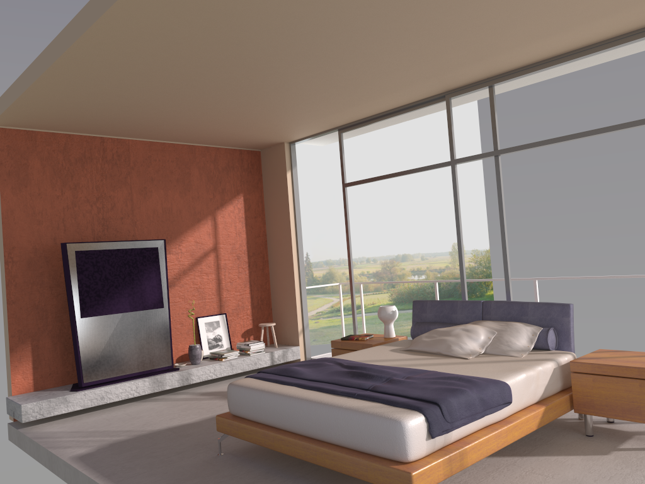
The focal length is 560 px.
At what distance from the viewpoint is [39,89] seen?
4.95 m

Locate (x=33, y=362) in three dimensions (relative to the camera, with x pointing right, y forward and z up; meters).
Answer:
(-3.14, 6.08, -1.31)

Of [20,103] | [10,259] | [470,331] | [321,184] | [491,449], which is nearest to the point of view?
[491,449]

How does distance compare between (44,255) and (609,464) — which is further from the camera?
(44,255)

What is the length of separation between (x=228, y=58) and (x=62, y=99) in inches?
72.4

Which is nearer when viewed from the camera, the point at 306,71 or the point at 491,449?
the point at 491,449

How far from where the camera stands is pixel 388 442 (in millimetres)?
3128

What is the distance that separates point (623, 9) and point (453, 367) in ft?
9.73

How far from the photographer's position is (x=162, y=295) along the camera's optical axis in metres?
6.67

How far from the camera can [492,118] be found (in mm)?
5656

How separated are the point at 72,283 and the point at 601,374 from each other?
5.13 metres

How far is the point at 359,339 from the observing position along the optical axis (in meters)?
6.01

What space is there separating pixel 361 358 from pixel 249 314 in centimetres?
339

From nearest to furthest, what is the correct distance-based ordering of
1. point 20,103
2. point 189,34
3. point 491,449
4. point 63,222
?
1. point 491,449
2. point 189,34
3. point 20,103
4. point 63,222

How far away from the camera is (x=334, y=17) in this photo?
392cm

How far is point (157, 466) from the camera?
4227mm

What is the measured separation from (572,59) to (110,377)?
565cm

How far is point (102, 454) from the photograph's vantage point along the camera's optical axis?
461 cm

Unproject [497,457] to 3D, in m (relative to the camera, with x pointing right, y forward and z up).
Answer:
(1.22, 3.90, -1.50)

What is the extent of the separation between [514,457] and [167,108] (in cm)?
456

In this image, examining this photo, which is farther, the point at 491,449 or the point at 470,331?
the point at 470,331

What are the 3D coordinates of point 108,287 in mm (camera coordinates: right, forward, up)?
(-2395, 6257, -512)

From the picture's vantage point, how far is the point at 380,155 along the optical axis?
2512cm
